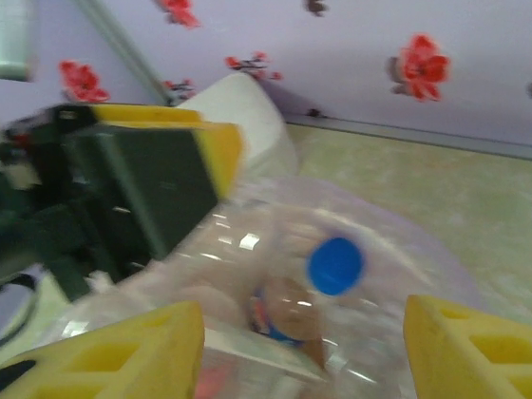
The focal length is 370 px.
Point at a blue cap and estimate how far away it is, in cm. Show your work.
Position in the image: (332, 265)
Opposite edges: (312, 283), (358, 249)
Size in the image = √((358 − 312)² + (283 − 249)²) = 57 px
Real size ≈ 3.2 cm
Depth = focal length × real size / size in the image = 370 × 3.2 / 57 = 20.8 cm
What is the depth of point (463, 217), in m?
0.497
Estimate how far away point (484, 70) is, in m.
0.477
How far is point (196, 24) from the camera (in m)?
0.646
